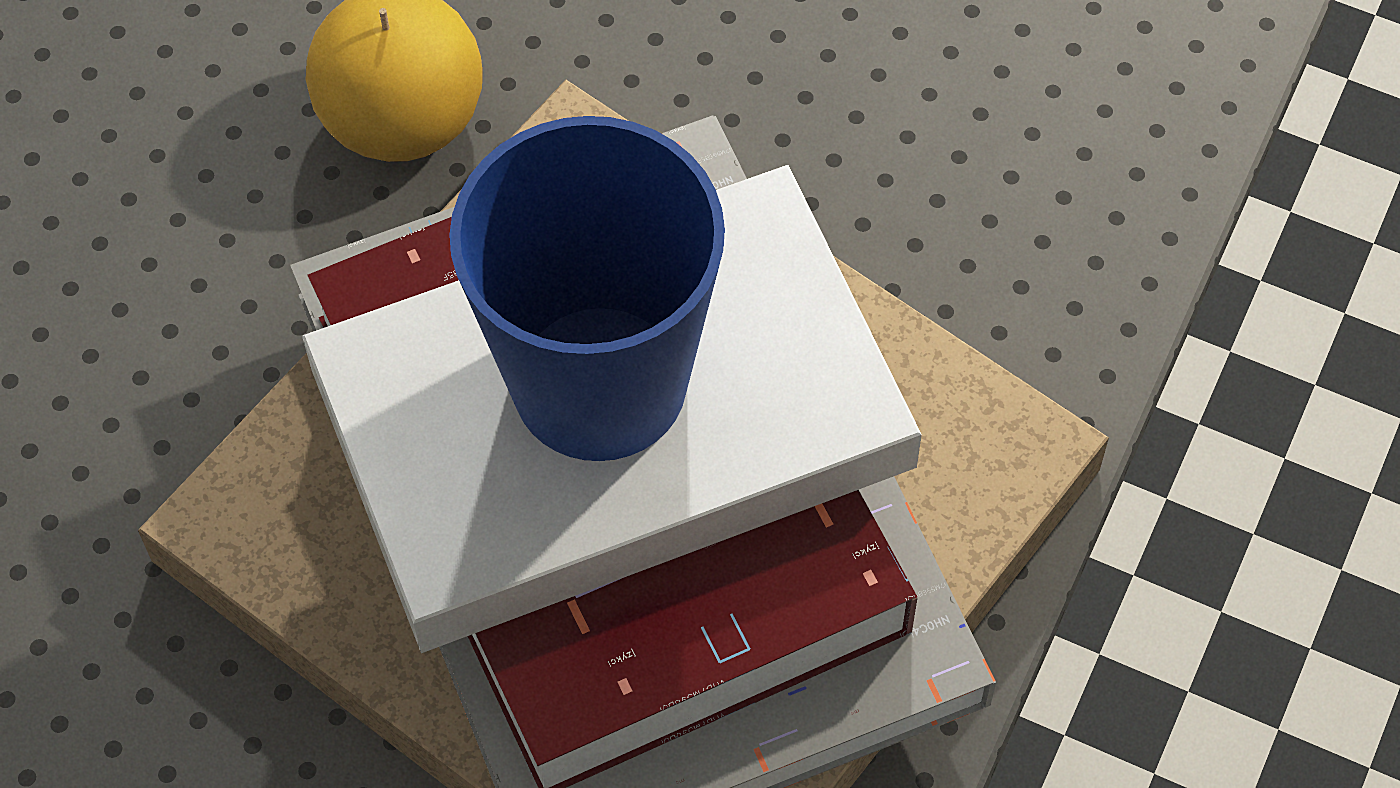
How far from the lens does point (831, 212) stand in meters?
1.005

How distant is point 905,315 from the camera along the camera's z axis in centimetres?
95.5

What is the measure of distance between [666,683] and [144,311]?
266 millimetres

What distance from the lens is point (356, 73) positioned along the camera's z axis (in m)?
0.970

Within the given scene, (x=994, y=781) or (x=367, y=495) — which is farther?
(x=994, y=781)

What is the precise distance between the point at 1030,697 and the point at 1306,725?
0.165 meters

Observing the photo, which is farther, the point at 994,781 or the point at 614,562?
the point at 994,781

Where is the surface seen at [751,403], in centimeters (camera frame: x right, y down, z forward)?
(1.6, 0.3, 85.4)

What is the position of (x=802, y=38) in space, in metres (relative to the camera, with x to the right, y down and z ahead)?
(0.038, -0.133, 1.040)

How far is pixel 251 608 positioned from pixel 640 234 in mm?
191

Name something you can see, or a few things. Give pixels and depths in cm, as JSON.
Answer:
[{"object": "box", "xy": [586, 525], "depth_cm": 83.5}]

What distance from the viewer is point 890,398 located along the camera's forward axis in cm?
85.4

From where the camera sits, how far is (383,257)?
907 millimetres

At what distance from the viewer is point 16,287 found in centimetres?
99.3

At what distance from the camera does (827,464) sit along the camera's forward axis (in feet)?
2.770

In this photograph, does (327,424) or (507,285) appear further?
(327,424)

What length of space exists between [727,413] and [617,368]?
87 millimetres

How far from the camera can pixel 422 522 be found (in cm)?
83.6
